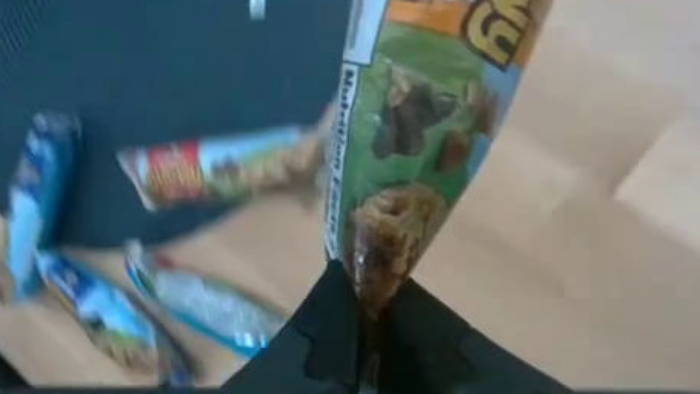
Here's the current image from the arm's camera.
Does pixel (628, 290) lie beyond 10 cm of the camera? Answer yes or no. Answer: yes
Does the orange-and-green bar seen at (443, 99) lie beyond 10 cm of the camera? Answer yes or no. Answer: no
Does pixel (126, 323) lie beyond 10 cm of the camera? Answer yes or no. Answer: yes
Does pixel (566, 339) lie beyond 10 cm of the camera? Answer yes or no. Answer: yes
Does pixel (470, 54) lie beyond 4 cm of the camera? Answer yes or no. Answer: yes
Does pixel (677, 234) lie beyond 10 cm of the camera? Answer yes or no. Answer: yes
